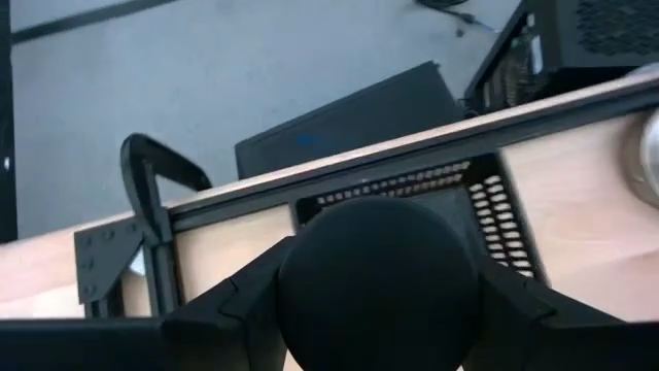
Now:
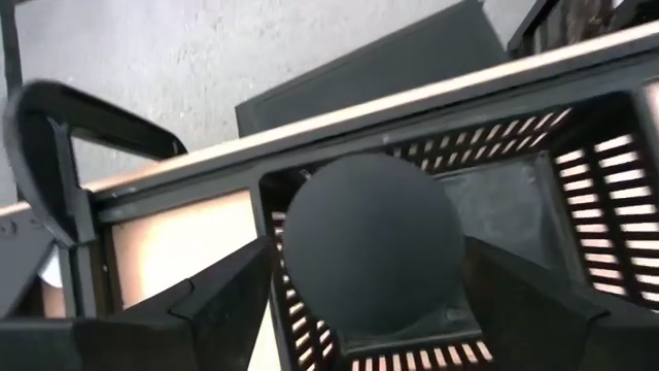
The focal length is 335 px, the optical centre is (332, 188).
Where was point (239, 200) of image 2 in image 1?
[269, 215]
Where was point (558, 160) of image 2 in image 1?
[470, 189]
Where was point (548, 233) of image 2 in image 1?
[467, 234]
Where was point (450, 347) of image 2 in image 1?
hidden
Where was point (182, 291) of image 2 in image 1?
on the gripper
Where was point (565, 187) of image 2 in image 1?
[475, 205]
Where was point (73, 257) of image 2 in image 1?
[154, 253]
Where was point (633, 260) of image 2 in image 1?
[507, 244]
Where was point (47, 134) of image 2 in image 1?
[142, 170]
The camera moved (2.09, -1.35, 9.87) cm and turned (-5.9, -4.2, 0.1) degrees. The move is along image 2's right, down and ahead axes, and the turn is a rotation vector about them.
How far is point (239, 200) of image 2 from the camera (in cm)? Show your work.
In image 1: (269, 215)
Lens distortion: small
Without the rotation = (269, 215) rotated by (5.9, 4.2, -0.1) degrees = (294, 180)
Disparity in x = 294 - 239 = 55 px
Pixels from centre = 294 - 332 = -38 px
Depth = (focal length * move right - pixels from centre * move ahead) / disparity = (335 * 2.09 - (-38) * 9.87) / 55 = (700.15 - (-375.06)) / 55 = 1075.21 / 55 = 19.5 cm
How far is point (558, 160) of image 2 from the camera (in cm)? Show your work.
In image 1: (470, 189)
Lens distortion: small
Without the rotation = (470, 189) rotated by (5.9, 4.2, -0.1) degrees = (500, 154)
Disparity in x = 500 - 558 = -58 px
Pixels from centre = 500 - 332 = 168 px
Depth = (focal length * move right - pixels from centre * move ahead) / disparity = (335 * 2.09 - 168 * 9.87) / (-58) = (700.15 - 1658.16) / (-58) = -958.01 / (-58) = 16.5 cm
